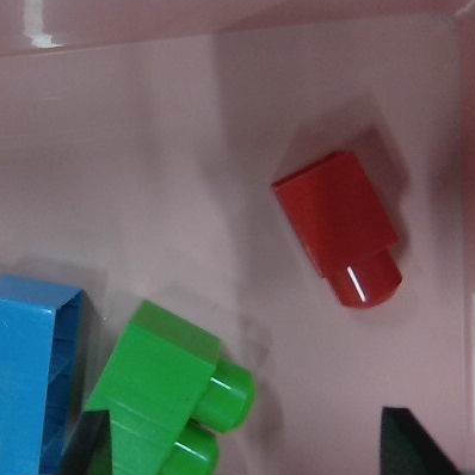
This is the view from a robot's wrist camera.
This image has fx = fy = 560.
I'd like to know the vertical offset, gripper frame, from my fingers' line to the red block at (x=328, y=201).
A) 2.5 in down B) 2.5 in up
B
How far past the fingertips, in the pointing direction, is the red block at (x=328, y=201)?
A) 2.3 in B) 0.6 in C) 1.2 in
A
Lateral shift needed to align the end effector with the red block at (x=328, y=201)?
A) 1.4 in to the left B) 1.4 in to the right
B
